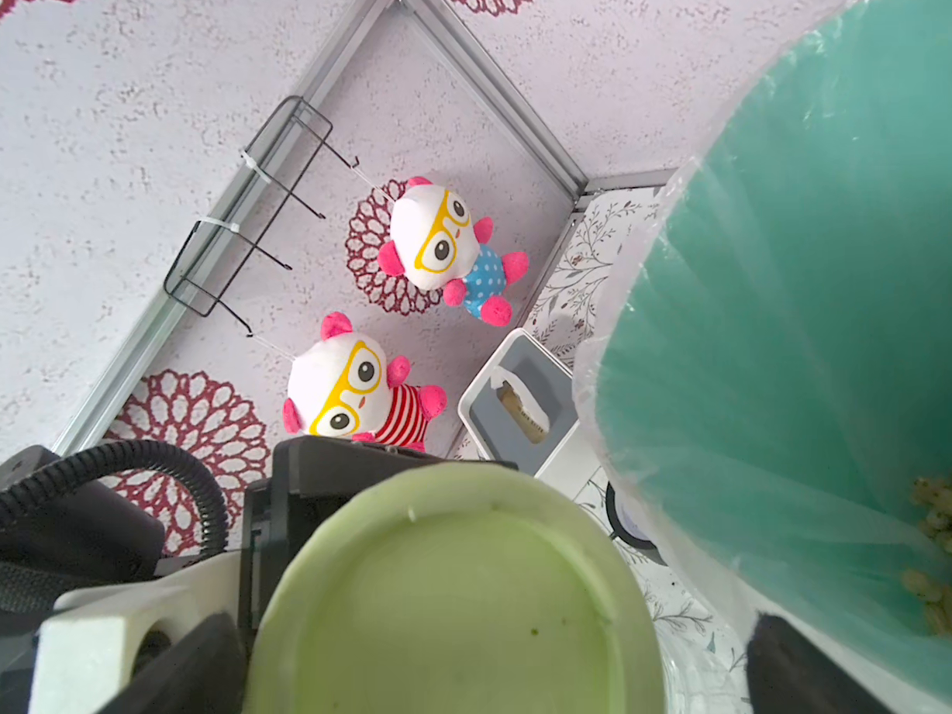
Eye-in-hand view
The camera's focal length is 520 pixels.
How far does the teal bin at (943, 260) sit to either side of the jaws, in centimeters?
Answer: 21.2 centimeters to the right
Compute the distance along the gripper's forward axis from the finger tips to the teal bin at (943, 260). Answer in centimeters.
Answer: approx. 17.9 centimeters
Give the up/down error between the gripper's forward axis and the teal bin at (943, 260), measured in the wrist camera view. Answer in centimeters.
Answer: 1.4 centimeters up
